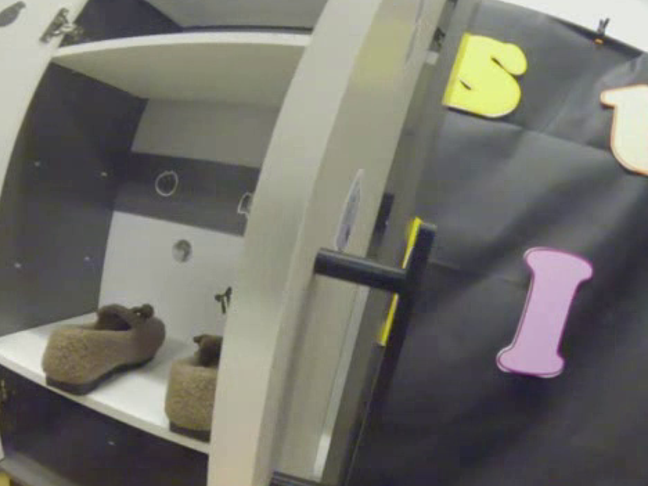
the spot at pixel column 492, row 118 rearward offset from the spot at pixel column 241, row 51	393 mm
the spot at pixel column 100, row 396 camera range	432 mm
line length the spot at pixel column 87, row 423 to the spot at pixel column 241, row 51	691 mm
3D distance between the spot at pixel column 549, row 100 and the spot at pixel column 492, row 118	139 mm
